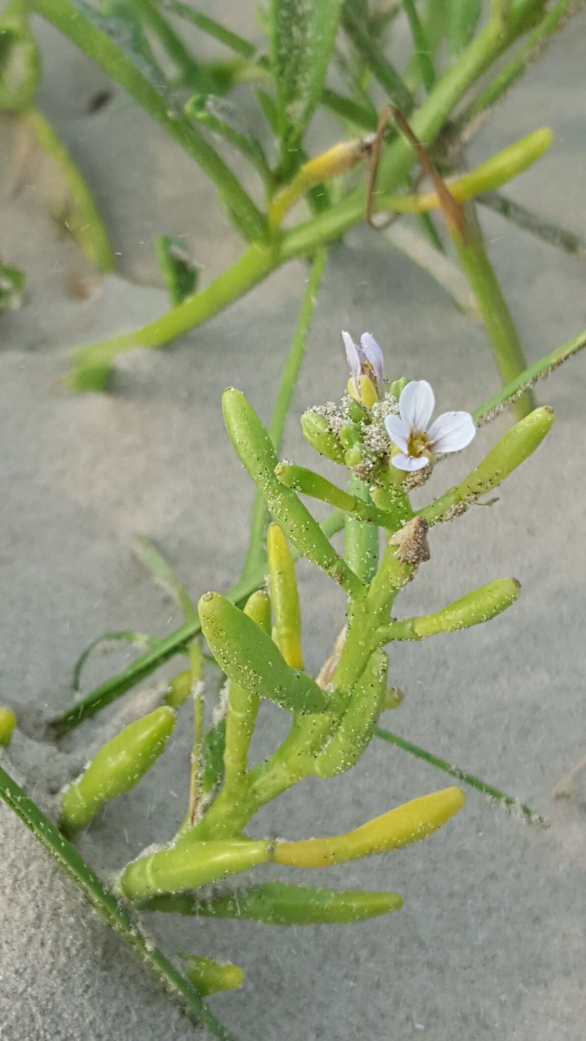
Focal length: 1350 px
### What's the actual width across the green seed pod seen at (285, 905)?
0.003 meters.

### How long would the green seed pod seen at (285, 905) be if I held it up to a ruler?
0.022 meters.

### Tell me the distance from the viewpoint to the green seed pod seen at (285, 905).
0.115 meters.

